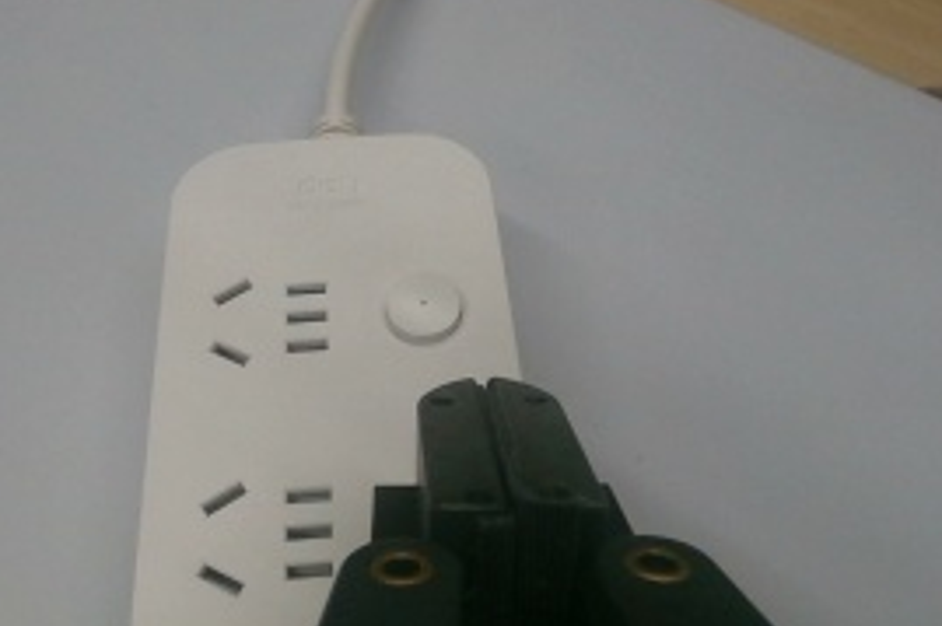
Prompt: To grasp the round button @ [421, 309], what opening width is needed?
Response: around 0.015 metres

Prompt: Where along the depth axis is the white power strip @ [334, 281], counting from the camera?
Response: around 0.148 metres

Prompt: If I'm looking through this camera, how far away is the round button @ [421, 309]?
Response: around 0.143 metres

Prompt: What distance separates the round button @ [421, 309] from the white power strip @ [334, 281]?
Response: around 0.018 metres

